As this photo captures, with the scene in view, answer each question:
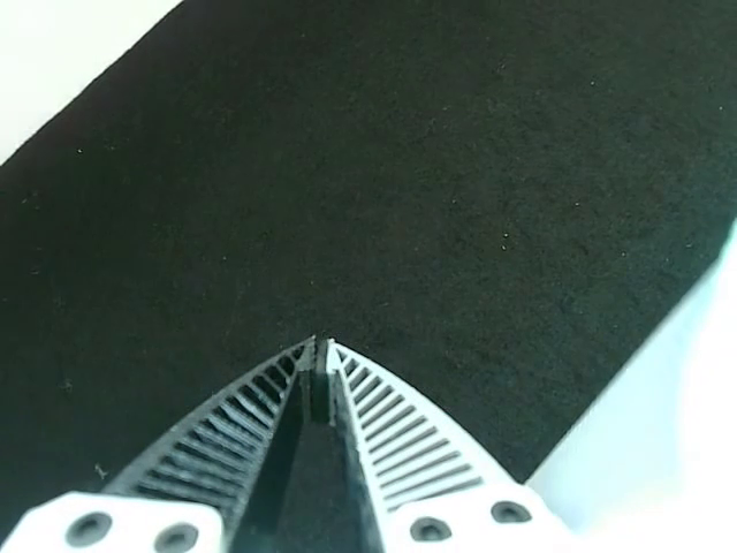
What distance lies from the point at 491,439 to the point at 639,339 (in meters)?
0.071

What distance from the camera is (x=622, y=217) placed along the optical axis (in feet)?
0.715

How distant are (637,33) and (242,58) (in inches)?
7.28

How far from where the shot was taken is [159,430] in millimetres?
233

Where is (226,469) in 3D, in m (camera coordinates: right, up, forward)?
(-0.022, -0.034, 0.089)

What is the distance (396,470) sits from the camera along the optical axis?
0.090m

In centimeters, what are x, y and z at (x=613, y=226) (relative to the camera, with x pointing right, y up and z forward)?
(10.6, 1.8, 21.8)

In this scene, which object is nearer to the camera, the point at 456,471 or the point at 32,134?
the point at 456,471

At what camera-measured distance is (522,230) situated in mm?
223

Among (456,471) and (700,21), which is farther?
(700,21)

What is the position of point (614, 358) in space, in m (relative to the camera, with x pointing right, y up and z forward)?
(0.102, -0.035, 0.208)

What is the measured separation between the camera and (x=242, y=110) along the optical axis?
0.848 feet

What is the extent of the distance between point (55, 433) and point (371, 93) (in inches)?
8.44

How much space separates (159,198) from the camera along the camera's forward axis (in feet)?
0.839

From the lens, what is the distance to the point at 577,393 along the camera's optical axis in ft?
0.681

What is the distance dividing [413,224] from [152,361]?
0.134 m

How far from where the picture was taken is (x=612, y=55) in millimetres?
233

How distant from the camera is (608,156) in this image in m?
0.224

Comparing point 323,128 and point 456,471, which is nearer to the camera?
point 456,471

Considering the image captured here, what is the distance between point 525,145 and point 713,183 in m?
0.076

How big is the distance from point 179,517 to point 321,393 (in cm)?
5.7
